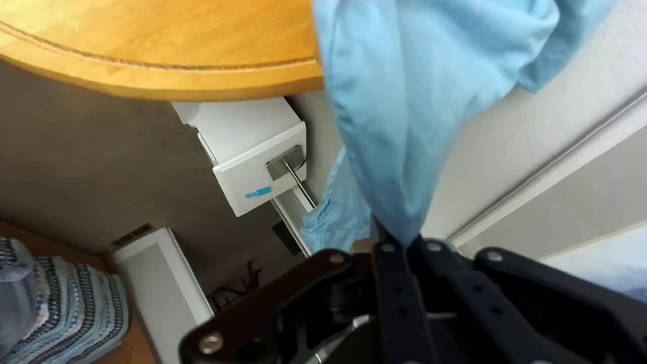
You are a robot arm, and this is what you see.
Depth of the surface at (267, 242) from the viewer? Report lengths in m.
I'd estimate 3.755 metres.

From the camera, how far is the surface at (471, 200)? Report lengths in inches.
Its depth is about 28.4 inches.

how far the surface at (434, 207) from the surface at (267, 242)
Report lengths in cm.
Best guess: 306.2 centimetres.

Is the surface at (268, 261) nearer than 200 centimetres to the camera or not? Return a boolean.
False

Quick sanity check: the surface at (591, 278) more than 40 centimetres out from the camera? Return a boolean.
True

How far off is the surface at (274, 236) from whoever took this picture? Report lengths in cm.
Estimated at 373.0 centimetres.

